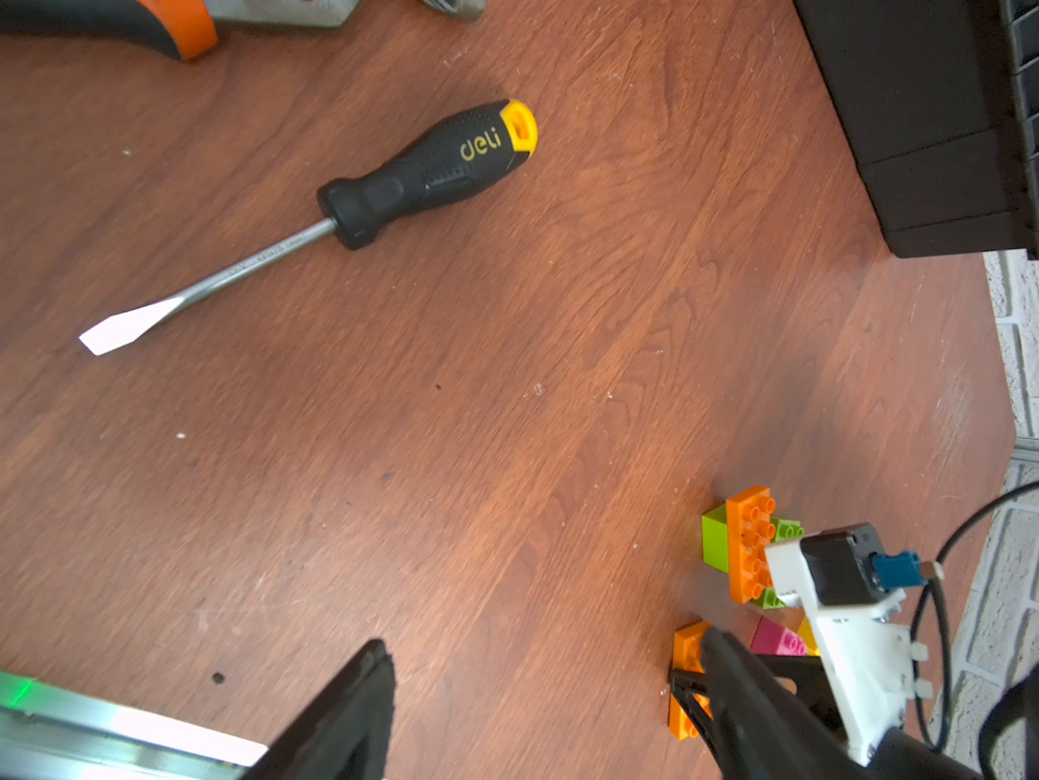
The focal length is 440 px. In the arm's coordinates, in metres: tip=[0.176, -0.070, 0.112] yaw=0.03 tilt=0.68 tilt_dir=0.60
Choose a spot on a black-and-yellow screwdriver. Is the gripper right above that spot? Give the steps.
Black-and-yellow screwdriver: pixel (412, 176)
Going straight down, the gripper lands at: (410, 496)
Error right in the image ≈ 0.001 m
Error up in the image ≈ 0.117 m
Image right, in the arm's axes = (cos(yaw), sin(yaw)) = (cos(0.03), sin(0.03)) = (1.000, 0.030)
Image up, in the arm's axes = (-sin(yaw), cos(yaw)) = (-0.030, 1.000)
Move = error right × image right + error up × image up = 0.001 × (1.000, 0.030) + 0.117 × (-0.030, 1.000) = (-0.003, 0.117) m
Goal = tip + move = (0.176, -0.070) + (-0.003, 0.117) = (0.173, 0.047) m
Length of the move = √((-0.003)² + 0.117²) = 0.117 m
Lined up (within 0.02 m)? 0.117 ≥ 0.02, so no
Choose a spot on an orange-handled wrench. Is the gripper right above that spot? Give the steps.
Orange-handled wrench: pixel (175, 28)
Going straight down, the gripper lands at: (410, 496)
Error right in the image ≈ -0.063 m
Error up in the image ≈ 0.145 m
Image right, in the arm's axes = (cos(yaw), sin(yaw)) = (cos(0.03), sin(0.03)) = (1.000, 0.030)
Image up, in the arm's axes = (-sin(yaw), cos(yaw)) = (-0.030, 1.000)
Move = error right × image right + error up × image up = -0.063 × (1.000, 0.030) + 0.145 × (-0.030, 1.000) = (-0.067, 0.143) m
Goal = tip + move = (0.176, -0.070) + (-0.067, 0.143) = (0.109, 0.073) m
Length of the move = √((-0.067)² + 0.143²) = 0.158 m
Lined up (within 0.02 m)? 0.158 ≥ 0.02, so no
